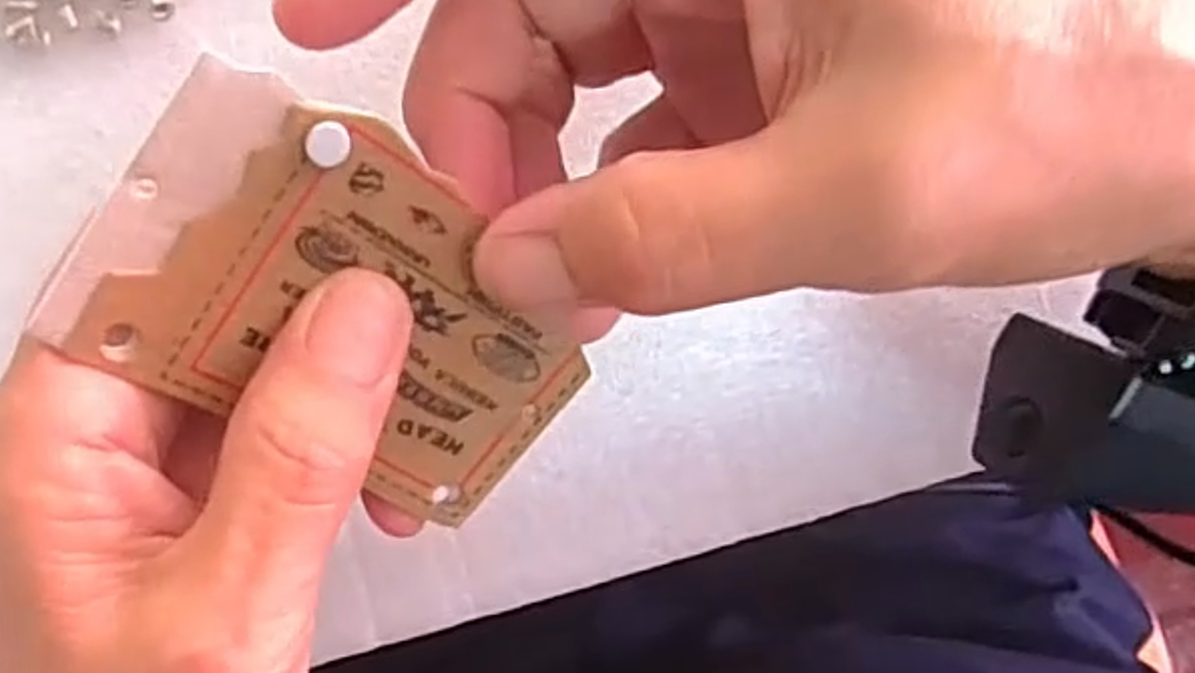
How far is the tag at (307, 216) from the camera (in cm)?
18.9
